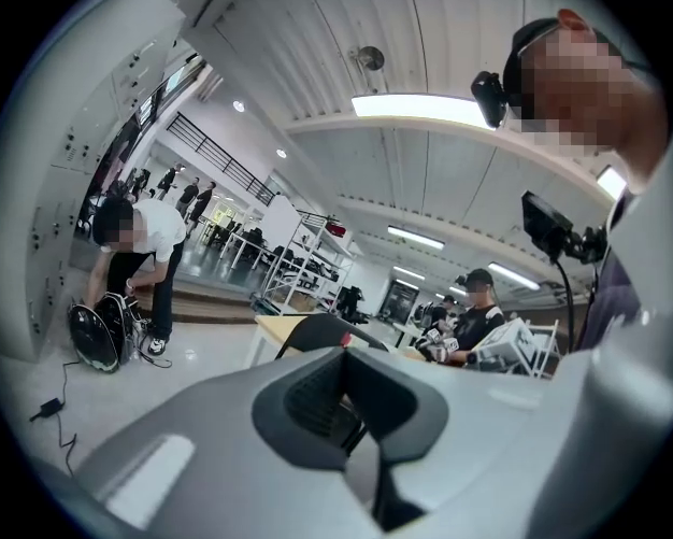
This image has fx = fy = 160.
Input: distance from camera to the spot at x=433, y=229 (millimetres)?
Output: It's 2715 millimetres away.
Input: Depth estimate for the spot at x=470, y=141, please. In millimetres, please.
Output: Somewhere near 1057 millimetres.
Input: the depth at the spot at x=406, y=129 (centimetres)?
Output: Its depth is about 133.9 centimetres.
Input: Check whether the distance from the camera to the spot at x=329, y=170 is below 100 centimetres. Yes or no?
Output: no
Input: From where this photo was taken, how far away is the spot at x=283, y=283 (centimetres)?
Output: I'd estimate 284.7 centimetres.
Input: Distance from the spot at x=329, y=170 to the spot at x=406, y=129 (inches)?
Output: I'd say 66.4 inches.
